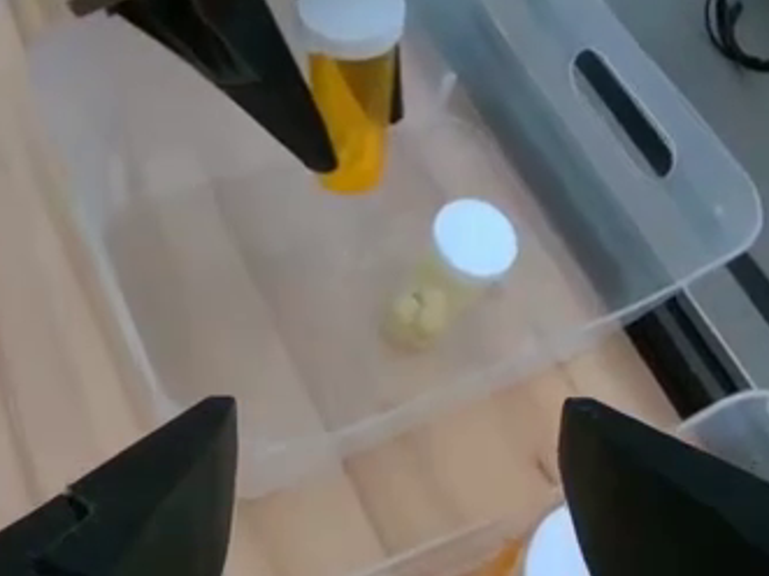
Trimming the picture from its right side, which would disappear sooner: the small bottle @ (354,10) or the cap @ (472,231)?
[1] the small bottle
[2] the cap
2
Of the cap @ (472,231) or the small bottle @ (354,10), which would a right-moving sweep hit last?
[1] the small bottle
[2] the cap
2
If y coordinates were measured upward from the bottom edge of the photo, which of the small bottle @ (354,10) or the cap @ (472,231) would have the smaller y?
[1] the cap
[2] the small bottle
1
